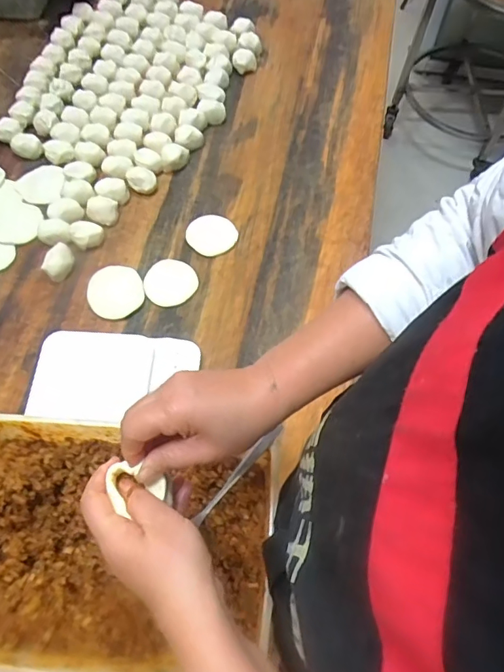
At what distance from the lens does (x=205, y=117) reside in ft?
2.80

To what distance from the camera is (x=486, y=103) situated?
217.5 centimetres

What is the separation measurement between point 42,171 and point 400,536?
0.81 meters

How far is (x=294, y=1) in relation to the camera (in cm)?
106.4

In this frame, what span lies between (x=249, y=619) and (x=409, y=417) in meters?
0.36

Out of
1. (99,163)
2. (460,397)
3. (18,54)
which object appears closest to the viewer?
(460,397)

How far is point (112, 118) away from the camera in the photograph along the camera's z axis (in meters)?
0.85

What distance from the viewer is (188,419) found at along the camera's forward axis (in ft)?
1.08

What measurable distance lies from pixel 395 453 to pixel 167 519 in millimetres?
187

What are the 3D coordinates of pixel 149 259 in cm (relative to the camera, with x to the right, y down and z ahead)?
(-15.5, -11.6, 73.4)

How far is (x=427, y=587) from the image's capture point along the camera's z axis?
172 mm

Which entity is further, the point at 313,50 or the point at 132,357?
the point at 313,50

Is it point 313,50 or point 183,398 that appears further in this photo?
point 313,50

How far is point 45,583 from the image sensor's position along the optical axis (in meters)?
0.46

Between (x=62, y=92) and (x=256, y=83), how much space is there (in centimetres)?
35.8

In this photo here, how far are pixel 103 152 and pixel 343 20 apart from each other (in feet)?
2.16

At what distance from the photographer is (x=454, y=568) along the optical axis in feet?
0.55

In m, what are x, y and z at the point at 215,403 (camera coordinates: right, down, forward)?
(-0.026, 0.047, 0.336)

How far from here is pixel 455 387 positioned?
19.0 cm

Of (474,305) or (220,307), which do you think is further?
(220,307)

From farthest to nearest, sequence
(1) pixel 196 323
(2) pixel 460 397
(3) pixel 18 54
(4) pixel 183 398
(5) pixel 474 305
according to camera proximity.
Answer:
(3) pixel 18 54 > (1) pixel 196 323 > (4) pixel 183 398 > (5) pixel 474 305 > (2) pixel 460 397

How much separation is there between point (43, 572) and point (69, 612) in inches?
1.79

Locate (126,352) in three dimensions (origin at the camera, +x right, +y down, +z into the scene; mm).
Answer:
(-160, 21, 620)
